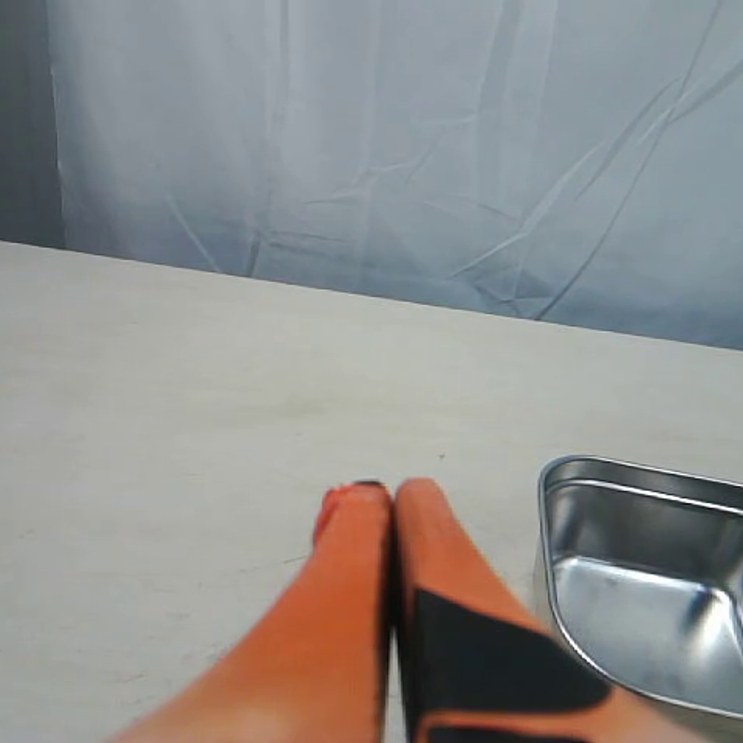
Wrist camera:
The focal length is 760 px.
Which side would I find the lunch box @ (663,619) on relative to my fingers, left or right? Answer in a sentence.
Measured against the claw, the lunch box @ (663,619) lies right.
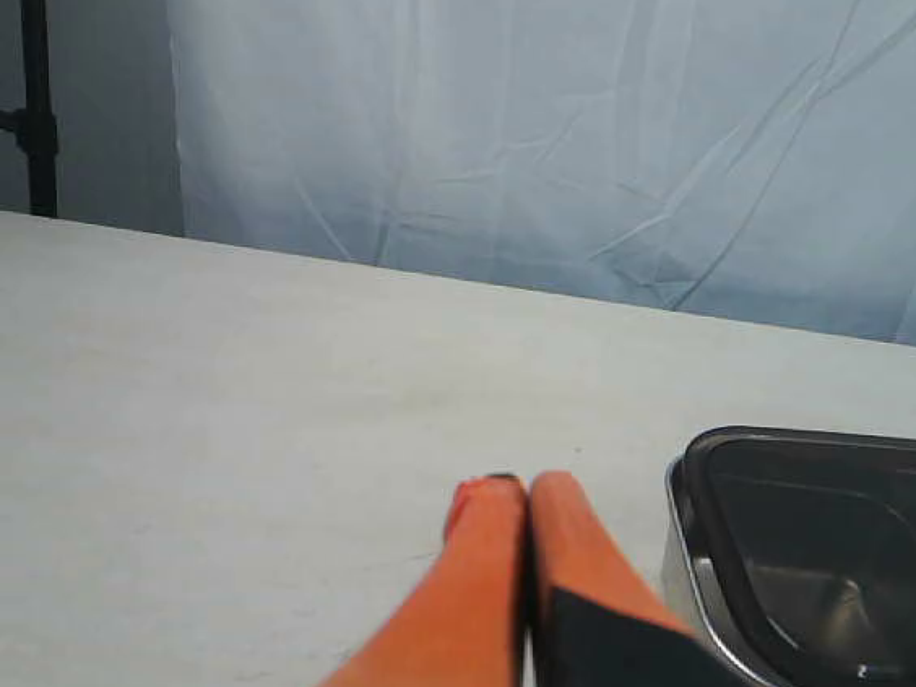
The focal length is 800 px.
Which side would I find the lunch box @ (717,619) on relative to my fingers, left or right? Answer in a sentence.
Measured against the claw, the lunch box @ (717,619) lies right.
